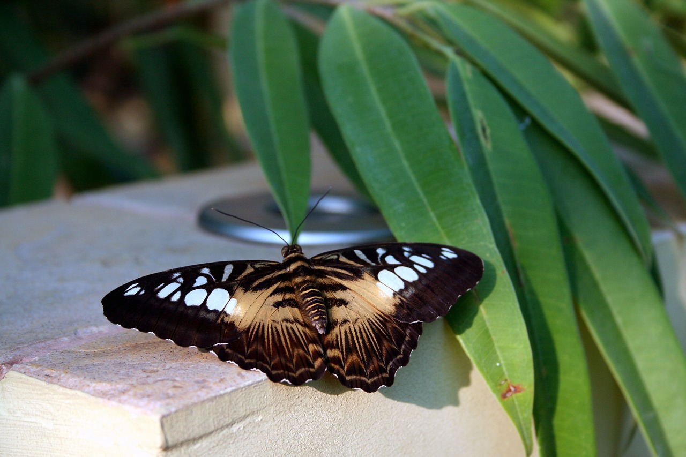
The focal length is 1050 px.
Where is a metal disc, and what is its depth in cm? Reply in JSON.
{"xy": [315, 229], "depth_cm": 31.6}
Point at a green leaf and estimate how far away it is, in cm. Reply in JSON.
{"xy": [426, 190], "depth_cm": 25.6}
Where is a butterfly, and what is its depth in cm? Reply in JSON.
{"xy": [305, 308], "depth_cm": 23.0}
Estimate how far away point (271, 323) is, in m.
0.229
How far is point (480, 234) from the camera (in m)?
0.246
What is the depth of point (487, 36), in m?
0.298
